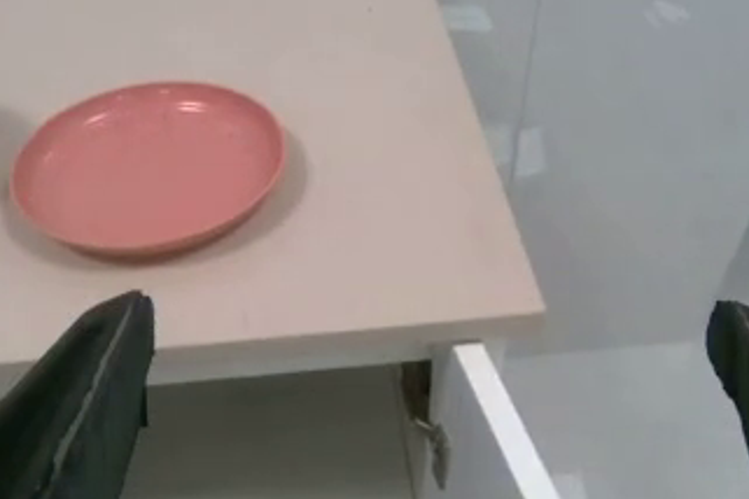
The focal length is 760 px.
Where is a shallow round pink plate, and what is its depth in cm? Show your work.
Pixel: (145, 169)
Edges: (15, 169), (281, 169)
Span in the image = 281 - 15 = 266 px
Real span ~ 16.6 cm
Distance from the camera = focal length * real span / span in the image = 760 * 16.6 / 266 = 47.4 cm
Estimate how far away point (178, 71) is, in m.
0.579
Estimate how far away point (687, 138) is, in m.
1.094
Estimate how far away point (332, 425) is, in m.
0.796
